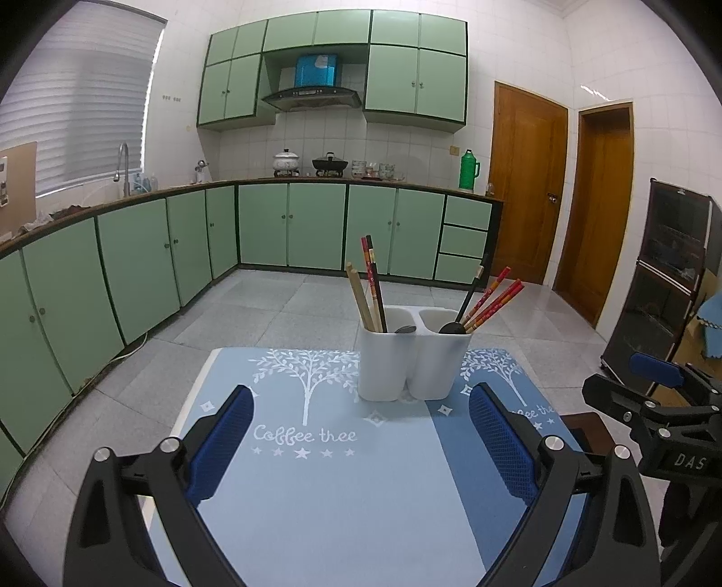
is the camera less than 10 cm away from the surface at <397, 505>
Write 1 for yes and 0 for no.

0

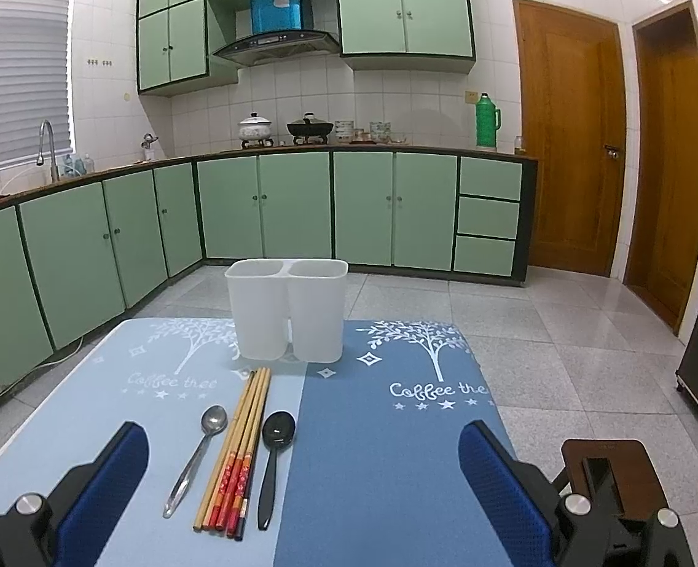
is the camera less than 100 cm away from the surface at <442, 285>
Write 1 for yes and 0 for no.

0

